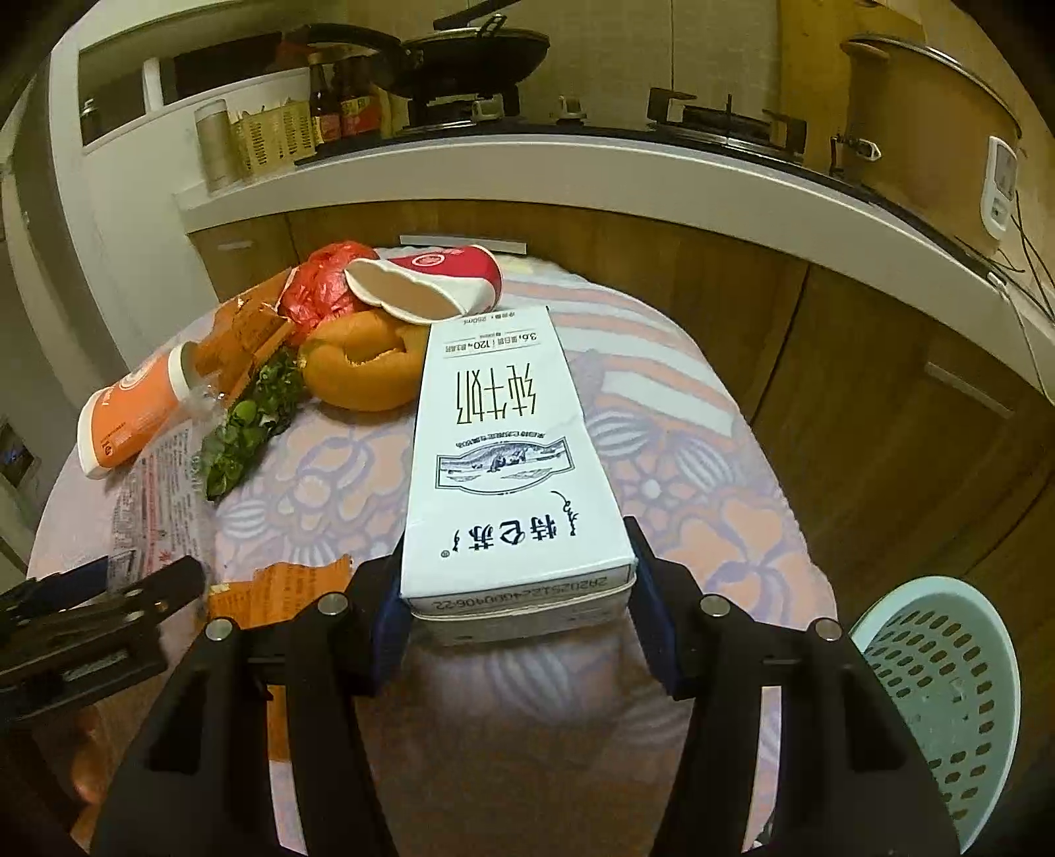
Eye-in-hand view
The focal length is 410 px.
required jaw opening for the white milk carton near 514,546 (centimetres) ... 5.1
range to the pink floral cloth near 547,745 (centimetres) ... 10.3
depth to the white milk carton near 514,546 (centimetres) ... 9.0
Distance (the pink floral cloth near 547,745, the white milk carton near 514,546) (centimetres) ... 7.8
